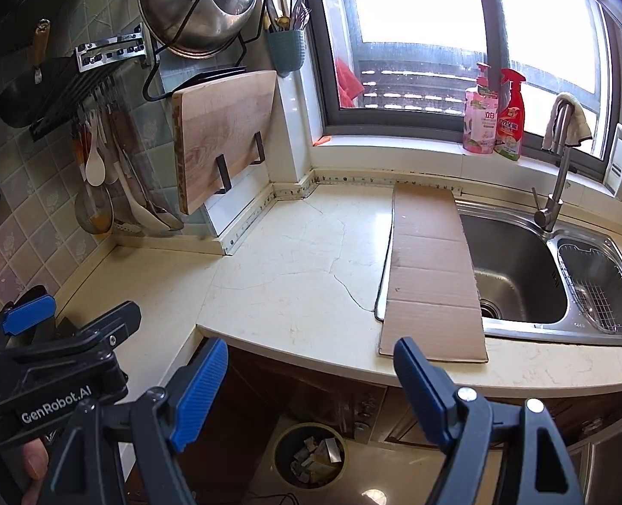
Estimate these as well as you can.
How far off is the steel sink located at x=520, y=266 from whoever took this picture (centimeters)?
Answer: 55.9 centimeters
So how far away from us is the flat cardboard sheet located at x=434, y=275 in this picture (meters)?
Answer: 0.424 meters
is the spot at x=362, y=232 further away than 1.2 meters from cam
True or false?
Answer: false
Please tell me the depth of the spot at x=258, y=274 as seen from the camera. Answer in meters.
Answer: 0.504 meters
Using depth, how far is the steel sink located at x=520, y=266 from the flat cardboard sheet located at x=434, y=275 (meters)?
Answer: 0.390 meters
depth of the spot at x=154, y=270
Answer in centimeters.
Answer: 57.1 centimeters
